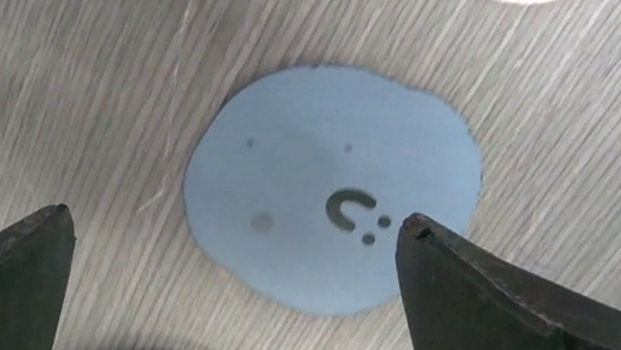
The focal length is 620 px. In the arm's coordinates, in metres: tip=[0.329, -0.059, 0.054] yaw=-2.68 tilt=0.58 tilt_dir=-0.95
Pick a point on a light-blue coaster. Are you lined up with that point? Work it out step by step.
Light-blue coaster: at (337, 151)
Going straight down, the gripper lands at: (247, 171)
Error right in the image ≈ 0.027 m
Error up in the image ≈ 0.007 m
Image right, in the arm's axes = (cos(yaw), sin(yaw)) = (cos(-2.68), sin(-2.68)) = (-0.895, -0.445)
Image up, in the arm's axes = (-sin(yaw), cos(yaw)) = (0.445, -0.895)
Move = error right * image right + error up * image up = 0.027 * (-0.895, -0.445) + 0.007 * (0.445, -0.895) = (-0.021, -0.018) m
New position = tip + move = (0.329, -0.059) + (-0.021, -0.018) = (0.308, -0.077) m
Length of the move = sqrt((-0.021)^2 + (-0.018)^2) = 0.028 m
Lined up (within 0.02 m)? 0.028 >= 0.02, so no
